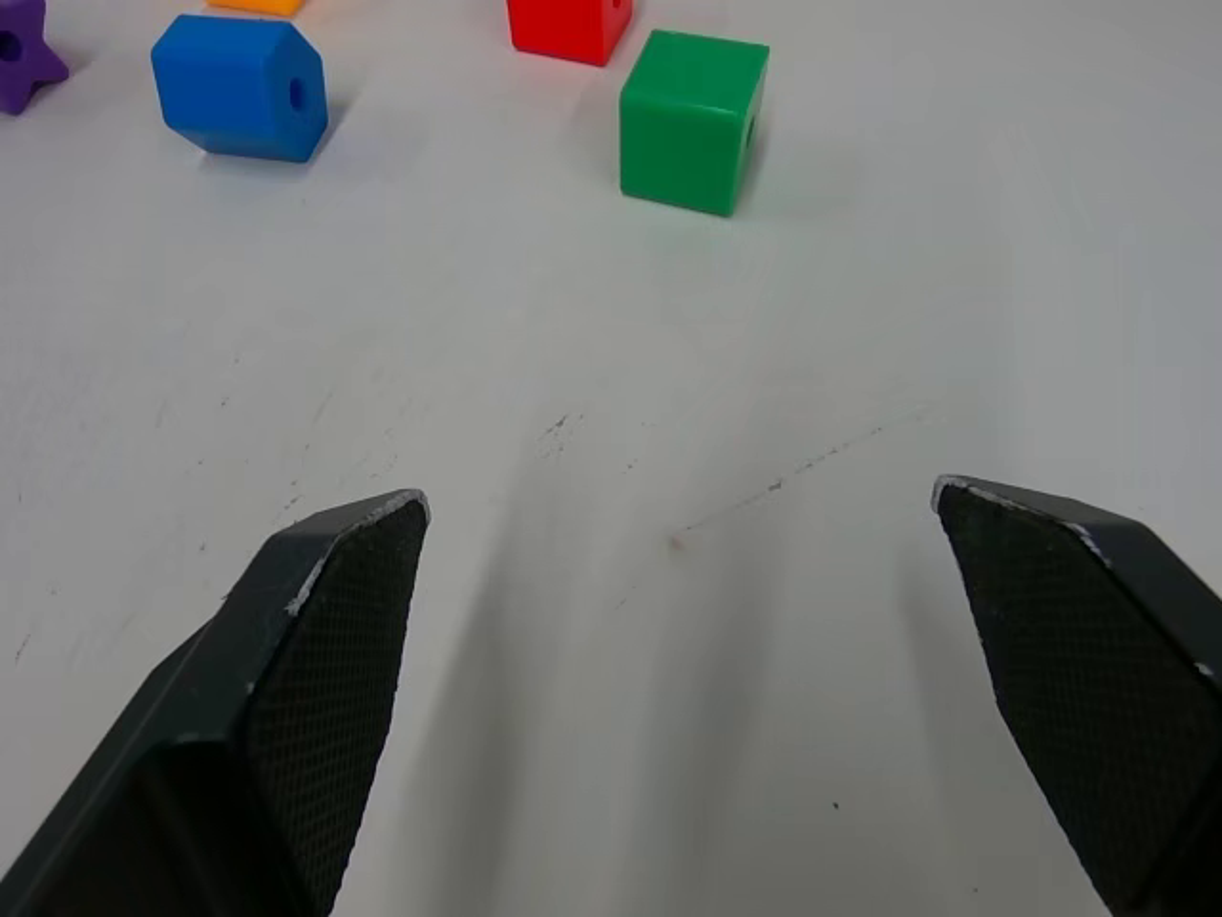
Question: Not the length, the width: how wide is the green block at [692, 119]?
A. 100 mm B. 180 mm C. 30 mm D. 55 mm
Answer: C. 30 mm

Question: In this picture, how far from the camera is the green block at [692, 119]?
A. 454 mm B. 753 mm C. 273 mm D. 165 mm
Answer: D. 165 mm

